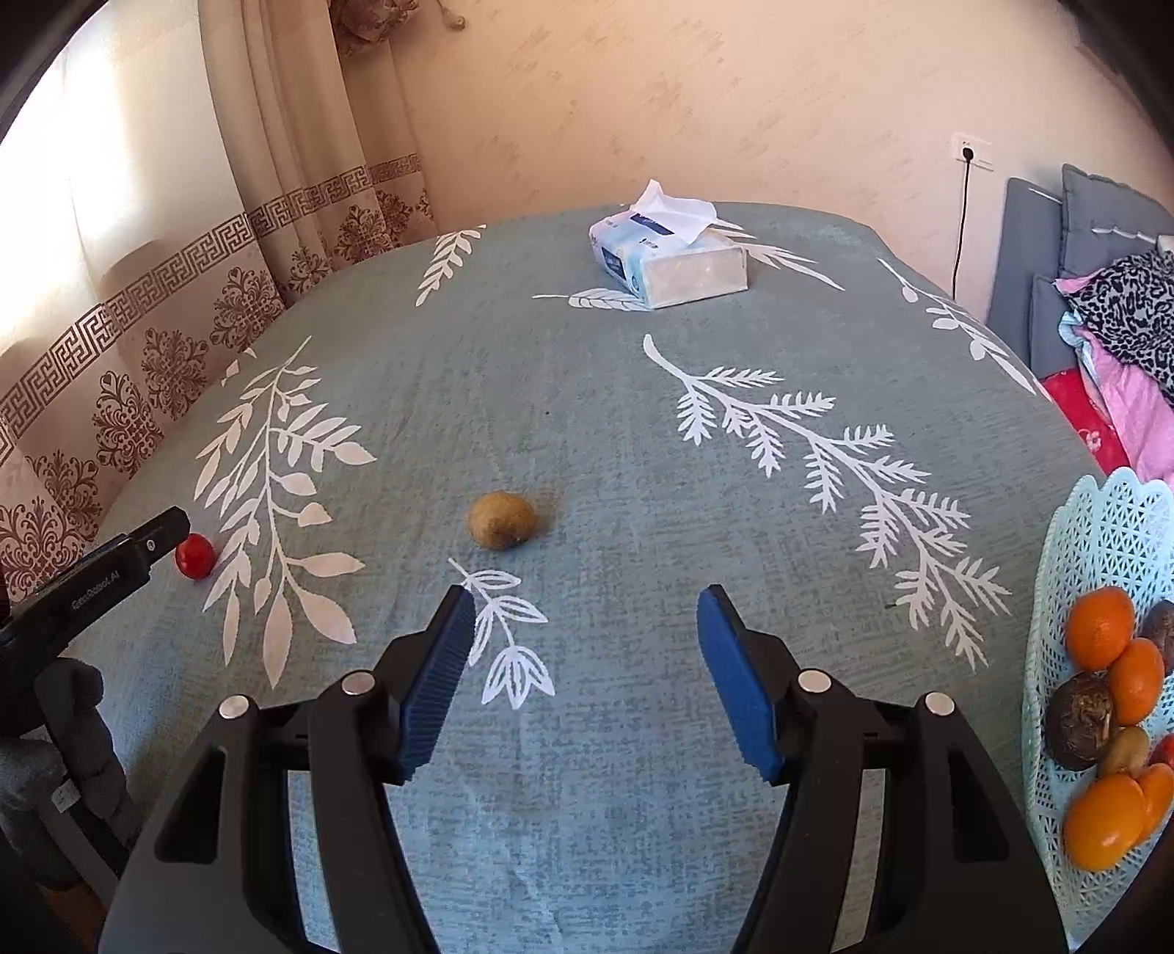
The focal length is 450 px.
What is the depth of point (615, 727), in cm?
13.7
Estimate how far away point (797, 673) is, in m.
0.076
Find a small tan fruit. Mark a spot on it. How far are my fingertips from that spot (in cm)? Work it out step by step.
Where the fingertips would meet: at (585, 606), depth: about 12.9 cm
Small tan fruit: at (503, 521), depth: about 18.5 cm
Forward = object depth - fingertip depth = 18.5 - 12.9 = 5.6 cm
Right of the fingertips: about -3.3 cm
Down from the fingertips: about -2.0 cm
Distance = sqrt(forward^2 + right^2 + down^2) = sqrt(5.6^2 + (-3.3)^2 + (-2.0)^2) = 6.8 cm
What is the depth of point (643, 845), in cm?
10.4
